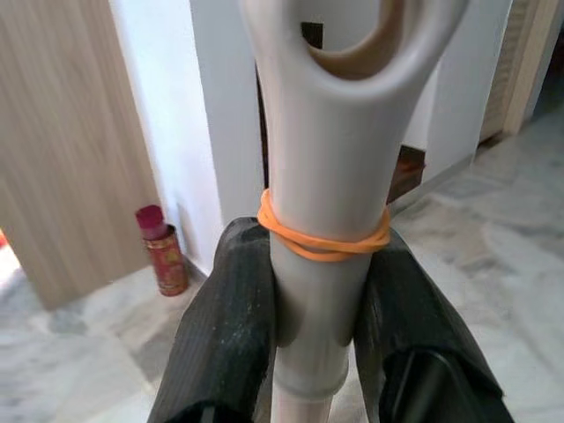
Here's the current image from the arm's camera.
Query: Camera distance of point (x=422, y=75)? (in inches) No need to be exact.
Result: Roughly 3 inches from the viewpoint.
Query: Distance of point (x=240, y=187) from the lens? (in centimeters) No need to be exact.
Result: Estimated at 93 centimeters.
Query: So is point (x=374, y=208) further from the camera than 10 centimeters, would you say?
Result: No.
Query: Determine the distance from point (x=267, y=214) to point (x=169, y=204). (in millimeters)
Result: I get 1212 millimeters.
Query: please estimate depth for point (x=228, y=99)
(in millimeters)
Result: Point (x=228, y=99) sits about 821 millimeters away.
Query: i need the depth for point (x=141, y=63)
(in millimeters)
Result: Maybe 940 millimeters.
